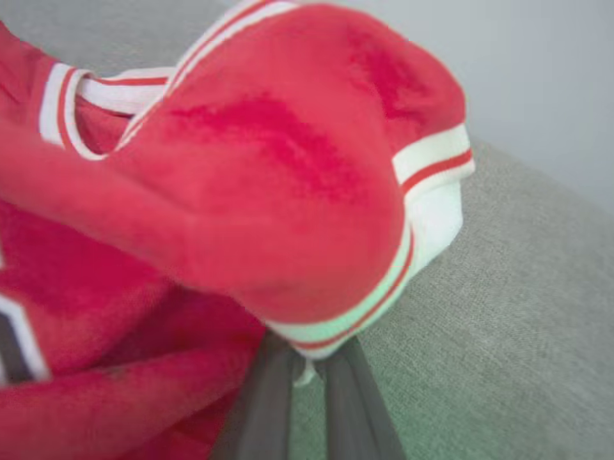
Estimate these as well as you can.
point <554, 247> distance from lens:
0.15 m
Euclidean distance point <419, 418> to point <602, 222>:
0.15 m
distance between point <603, 333> and point <554, 247>:
0.04 m
sensor-to-point <419, 418> distance:
0.11 m
estimated depth of point <602, 222>:
0.16 m
point <190, 24>–point <611, 34> distance:
0.34 m
